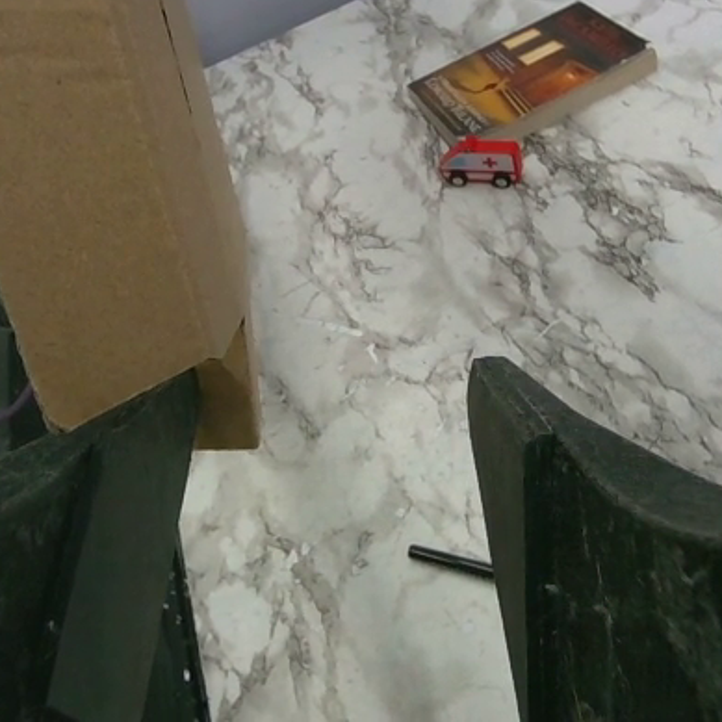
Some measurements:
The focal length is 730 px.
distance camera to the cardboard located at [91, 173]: 0.12 metres.
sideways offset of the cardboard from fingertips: Left: 0.04 metres.
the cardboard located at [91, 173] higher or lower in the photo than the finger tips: Higher.
